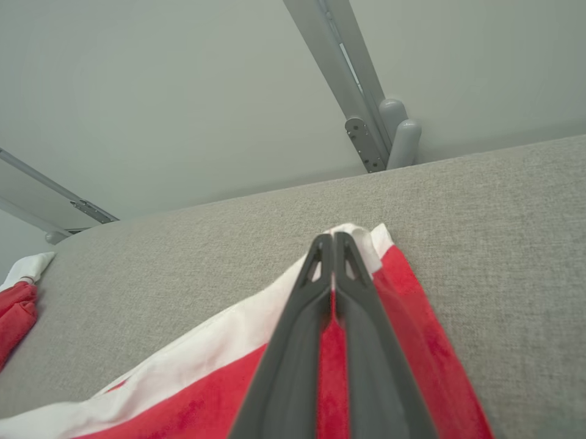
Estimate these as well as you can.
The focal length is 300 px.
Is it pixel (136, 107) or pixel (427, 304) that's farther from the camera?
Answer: Pixel (136, 107)
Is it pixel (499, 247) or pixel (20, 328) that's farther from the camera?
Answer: Pixel (20, 328)
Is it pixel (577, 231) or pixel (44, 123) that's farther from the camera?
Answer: Pixel (44, 123)
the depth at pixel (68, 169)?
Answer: 32.3 inches
